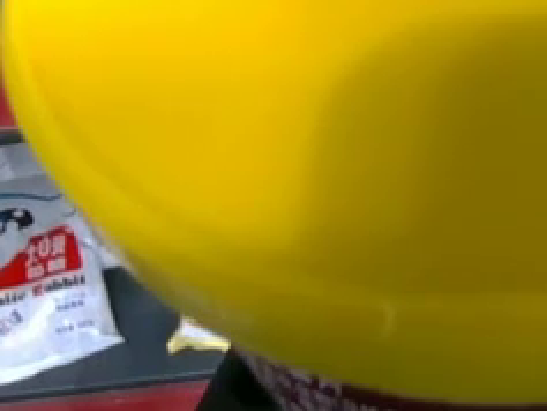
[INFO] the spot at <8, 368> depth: 0.697 meters
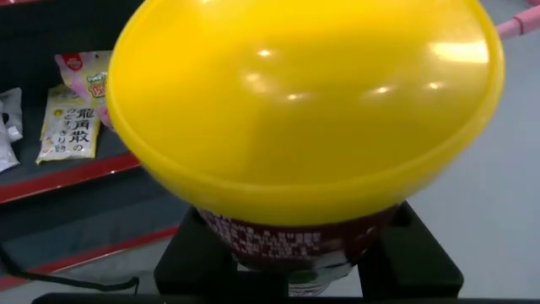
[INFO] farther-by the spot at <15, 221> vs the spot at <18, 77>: 0.242 meters
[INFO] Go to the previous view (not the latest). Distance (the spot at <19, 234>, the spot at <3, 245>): 0.015 meters
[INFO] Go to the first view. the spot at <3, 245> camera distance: 0.721 meters
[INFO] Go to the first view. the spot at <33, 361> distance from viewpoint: 0.695 meters
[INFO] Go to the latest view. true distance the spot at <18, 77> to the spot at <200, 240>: 0.943 meters
